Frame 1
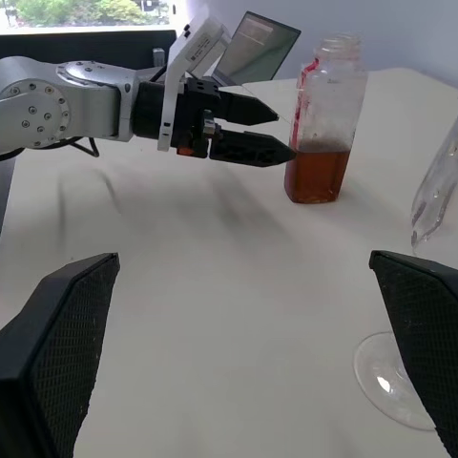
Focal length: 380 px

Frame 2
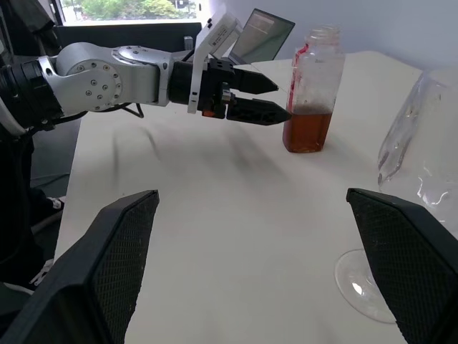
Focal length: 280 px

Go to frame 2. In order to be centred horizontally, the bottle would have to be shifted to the left.
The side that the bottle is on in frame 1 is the right.
